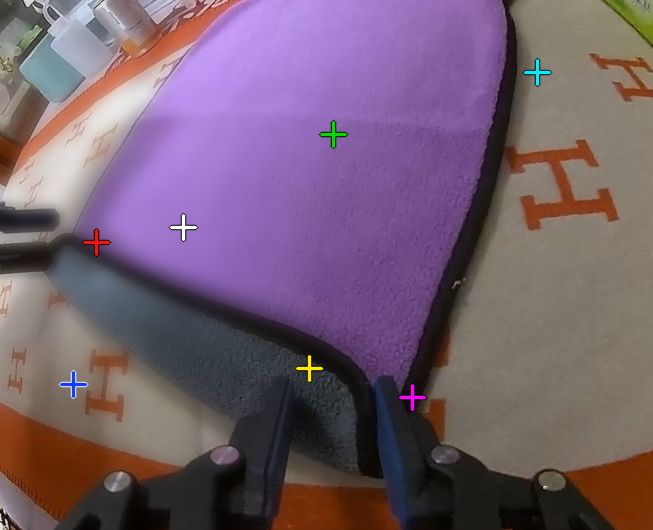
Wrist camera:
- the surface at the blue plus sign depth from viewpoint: 19.9 centimeters.
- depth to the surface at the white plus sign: 19.5 centimeters.
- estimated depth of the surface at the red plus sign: 22.9 centimeters.
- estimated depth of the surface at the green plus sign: 17.9 centimeters.
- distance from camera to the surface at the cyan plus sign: 15.7 centimeters.
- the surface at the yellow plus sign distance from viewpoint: 12.5 centimeters.
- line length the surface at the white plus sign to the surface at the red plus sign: 9.5 centimeters.
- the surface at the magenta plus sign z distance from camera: 12.2 centimeters.
